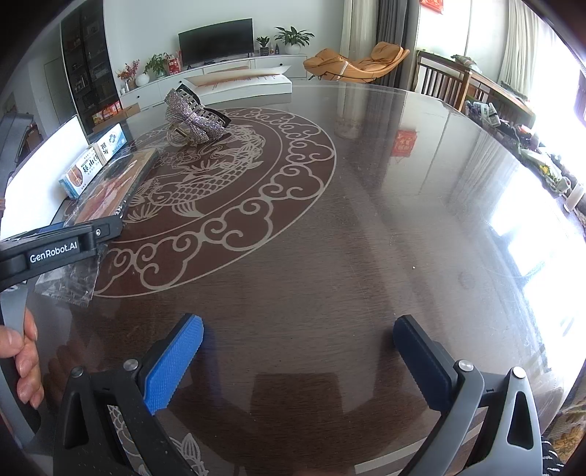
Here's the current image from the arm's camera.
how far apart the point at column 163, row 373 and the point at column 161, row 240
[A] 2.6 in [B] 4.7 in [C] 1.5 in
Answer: B
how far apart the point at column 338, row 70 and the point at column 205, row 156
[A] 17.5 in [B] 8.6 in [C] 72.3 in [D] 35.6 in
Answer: C
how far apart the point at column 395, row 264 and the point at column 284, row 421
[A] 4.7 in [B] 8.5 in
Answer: A
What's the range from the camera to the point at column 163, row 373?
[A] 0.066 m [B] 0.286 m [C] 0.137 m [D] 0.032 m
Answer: A
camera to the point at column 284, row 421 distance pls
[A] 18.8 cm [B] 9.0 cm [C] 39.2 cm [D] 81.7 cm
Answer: B
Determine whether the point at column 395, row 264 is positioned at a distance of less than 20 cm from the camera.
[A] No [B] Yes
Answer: B
